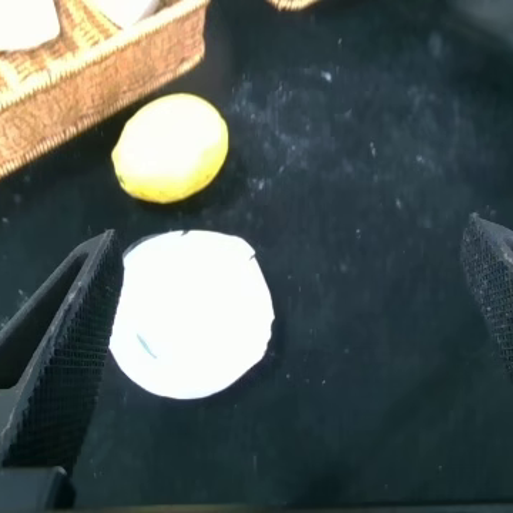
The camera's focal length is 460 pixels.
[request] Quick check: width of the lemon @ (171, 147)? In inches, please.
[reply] about 3.1 in
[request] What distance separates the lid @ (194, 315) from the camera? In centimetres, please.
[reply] about 28.5 cm
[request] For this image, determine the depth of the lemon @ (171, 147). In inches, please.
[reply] about 11.4 in
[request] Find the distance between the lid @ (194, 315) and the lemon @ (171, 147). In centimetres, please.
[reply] about 10.6 cm
